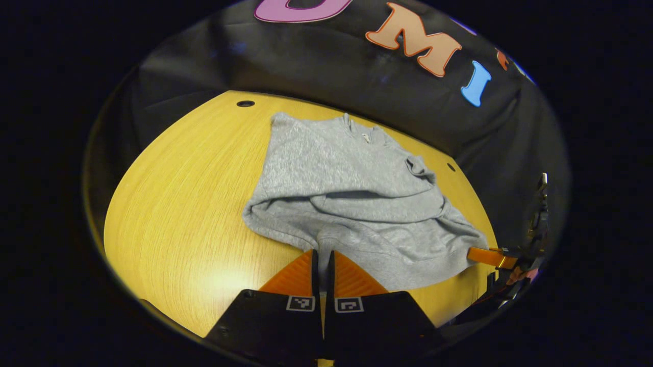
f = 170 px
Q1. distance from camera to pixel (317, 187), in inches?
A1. 8.1 in.

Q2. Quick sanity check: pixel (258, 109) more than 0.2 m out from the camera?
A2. Yes.

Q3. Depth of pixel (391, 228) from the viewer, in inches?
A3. 8.9 in.

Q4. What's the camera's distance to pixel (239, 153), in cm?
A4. 24.4 cm.

